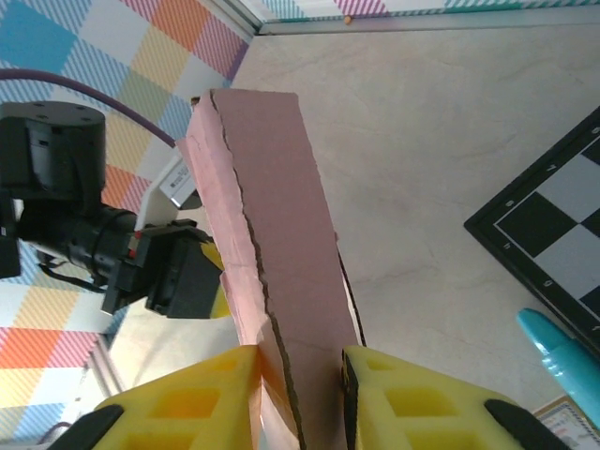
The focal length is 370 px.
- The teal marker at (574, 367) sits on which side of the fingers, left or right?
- right
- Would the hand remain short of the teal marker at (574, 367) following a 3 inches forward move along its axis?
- yes
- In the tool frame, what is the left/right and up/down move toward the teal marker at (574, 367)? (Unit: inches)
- 7.6 inches right, 5.1 inches down
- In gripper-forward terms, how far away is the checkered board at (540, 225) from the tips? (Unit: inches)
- 7.5 inches
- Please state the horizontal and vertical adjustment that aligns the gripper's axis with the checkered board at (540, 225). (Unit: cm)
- 18.9 centimetres right, 5.3 centimetres down
